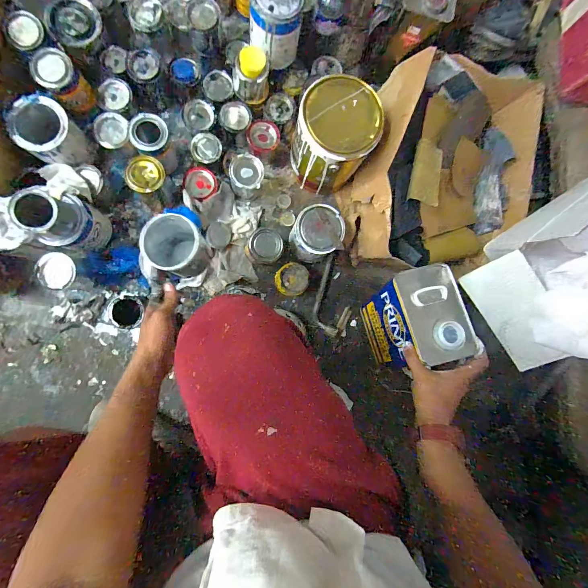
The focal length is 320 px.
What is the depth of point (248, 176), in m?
0.693
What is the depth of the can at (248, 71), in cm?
67.6
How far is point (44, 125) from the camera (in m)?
0.604
